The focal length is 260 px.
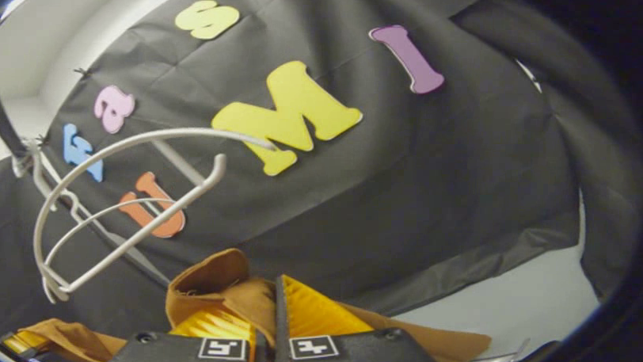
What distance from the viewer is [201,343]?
62 mm

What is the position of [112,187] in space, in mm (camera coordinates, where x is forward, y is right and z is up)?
(676, -694, 0)

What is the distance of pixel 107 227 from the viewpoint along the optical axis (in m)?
0.65

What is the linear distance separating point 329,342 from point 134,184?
2.904 ft

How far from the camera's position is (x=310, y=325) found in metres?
0.09

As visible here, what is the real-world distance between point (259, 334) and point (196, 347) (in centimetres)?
2.8

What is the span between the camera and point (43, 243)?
515mm

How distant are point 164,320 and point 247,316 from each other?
0.93m

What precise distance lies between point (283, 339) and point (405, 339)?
0.146ft

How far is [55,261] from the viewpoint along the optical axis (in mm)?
525

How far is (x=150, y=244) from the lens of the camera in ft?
2.32

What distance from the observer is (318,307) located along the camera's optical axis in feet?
0.34

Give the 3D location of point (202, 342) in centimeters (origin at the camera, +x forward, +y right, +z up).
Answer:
(6.3, -3.6, -6.0)

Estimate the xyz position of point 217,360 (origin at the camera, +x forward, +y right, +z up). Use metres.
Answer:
(0.056, -0.028, -0.060)

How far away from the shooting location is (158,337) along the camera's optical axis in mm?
60

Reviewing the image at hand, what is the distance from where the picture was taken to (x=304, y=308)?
0.10 metres

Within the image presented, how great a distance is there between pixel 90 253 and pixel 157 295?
304 mm
